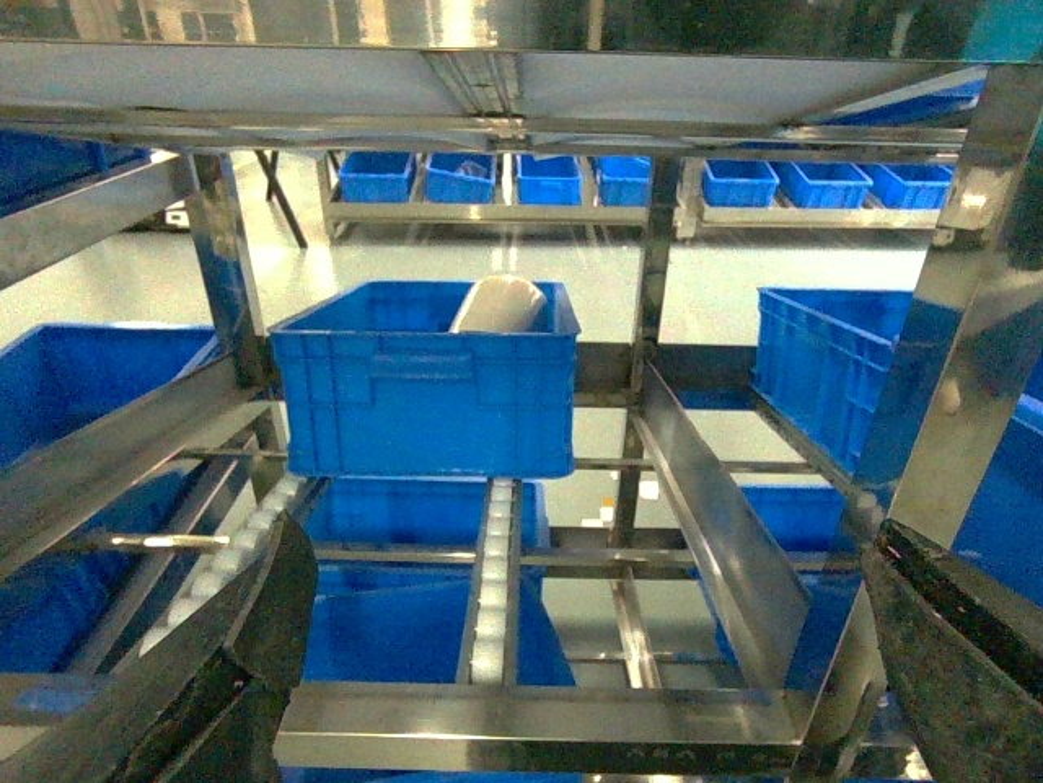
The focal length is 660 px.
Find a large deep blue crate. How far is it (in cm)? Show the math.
Pixel: (393, 395)
Edge pixels: (282, 380), (572, 380)
Apparent size = 572 − 282 = 290 px
True size ≈ 30.2 cm
Distance from the camera = focal length × true size ÷ apparent size = 660 × 30.2 ÷ 290 = 68.7 cm
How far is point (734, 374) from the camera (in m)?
1.08
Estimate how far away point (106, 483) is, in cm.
73.0
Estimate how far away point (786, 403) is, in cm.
95.1
